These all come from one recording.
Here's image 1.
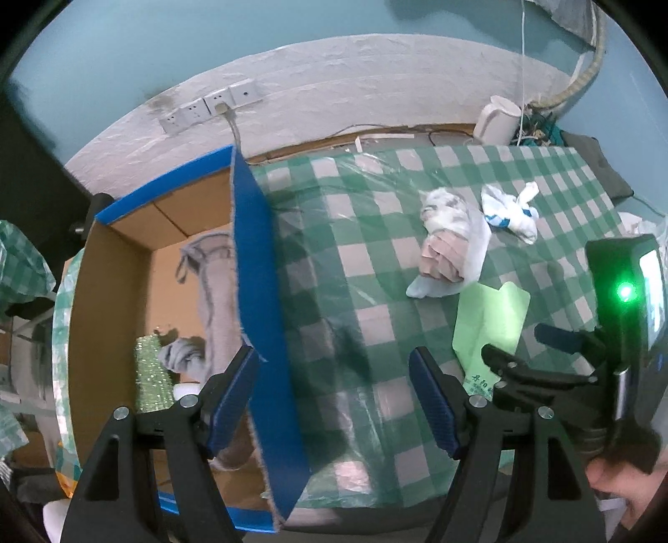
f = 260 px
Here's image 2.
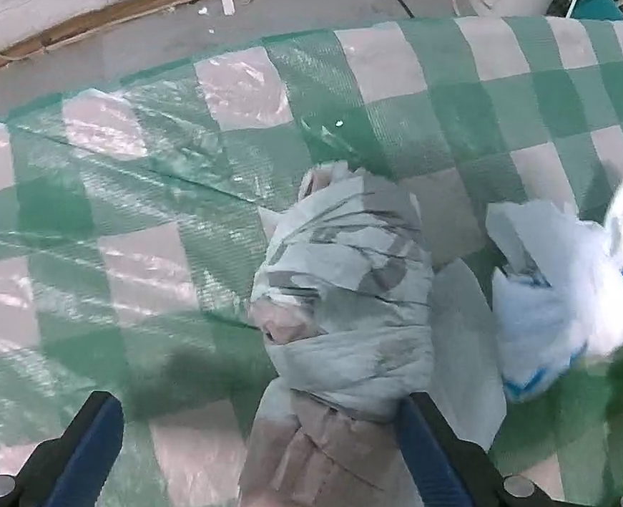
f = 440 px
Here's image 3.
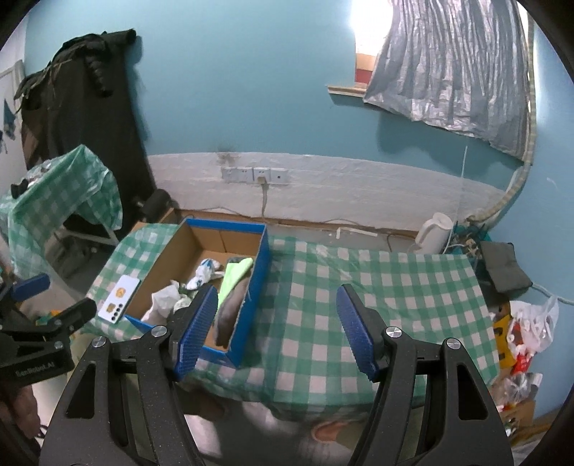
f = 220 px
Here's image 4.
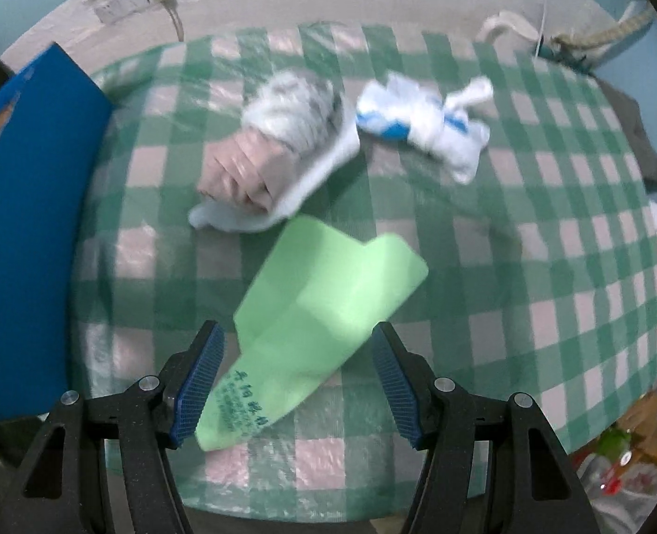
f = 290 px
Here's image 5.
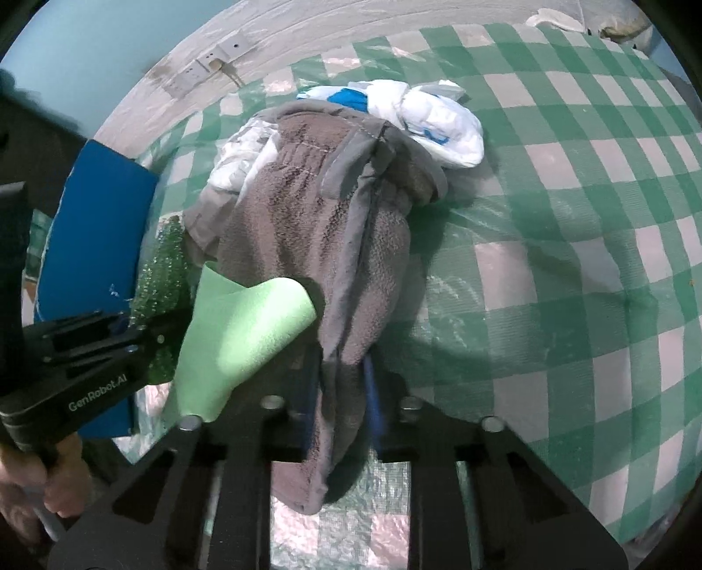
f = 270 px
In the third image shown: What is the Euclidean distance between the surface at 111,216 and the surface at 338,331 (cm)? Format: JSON {"value_cm": 91.3}
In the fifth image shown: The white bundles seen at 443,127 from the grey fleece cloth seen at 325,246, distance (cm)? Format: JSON {"value_cm": 8.2}
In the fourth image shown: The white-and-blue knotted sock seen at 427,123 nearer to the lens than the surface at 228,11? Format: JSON {"value": true}
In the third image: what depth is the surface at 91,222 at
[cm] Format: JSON {"value_cm": 72.2}
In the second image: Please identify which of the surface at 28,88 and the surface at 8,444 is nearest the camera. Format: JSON {"value": "surface at 8,444"}
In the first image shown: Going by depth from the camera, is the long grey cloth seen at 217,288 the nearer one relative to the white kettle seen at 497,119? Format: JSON {"value": true}
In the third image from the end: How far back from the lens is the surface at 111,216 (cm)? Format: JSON {"value_cm": 72.7}
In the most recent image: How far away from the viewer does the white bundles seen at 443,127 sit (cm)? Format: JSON {"value_cm": 10.7}
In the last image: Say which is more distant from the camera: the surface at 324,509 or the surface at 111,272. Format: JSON {"value": "surface at 111,272"}
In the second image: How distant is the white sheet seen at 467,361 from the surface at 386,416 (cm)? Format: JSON {"value_cm": 4.2}
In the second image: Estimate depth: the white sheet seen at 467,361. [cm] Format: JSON {"value_cm": 13.9}
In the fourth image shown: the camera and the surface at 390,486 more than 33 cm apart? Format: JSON {"value": false}
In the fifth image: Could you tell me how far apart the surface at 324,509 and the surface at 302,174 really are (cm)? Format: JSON {"value_cm": 17.3}
